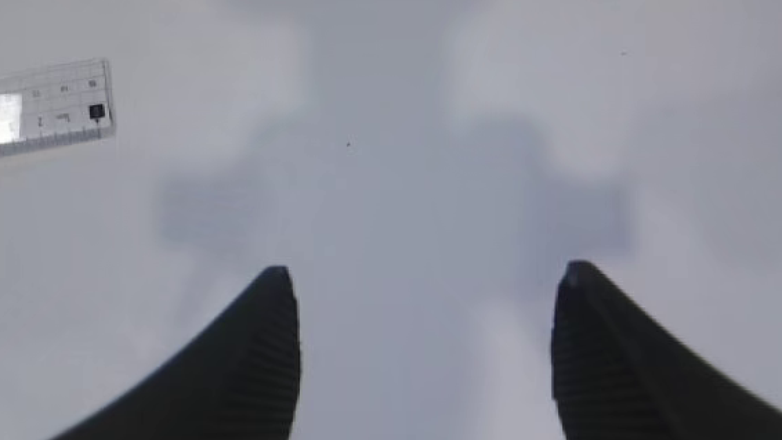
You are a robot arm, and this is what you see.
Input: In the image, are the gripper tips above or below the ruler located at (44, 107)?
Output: below
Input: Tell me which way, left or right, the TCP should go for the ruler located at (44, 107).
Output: left
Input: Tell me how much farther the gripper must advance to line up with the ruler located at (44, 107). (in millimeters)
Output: 137
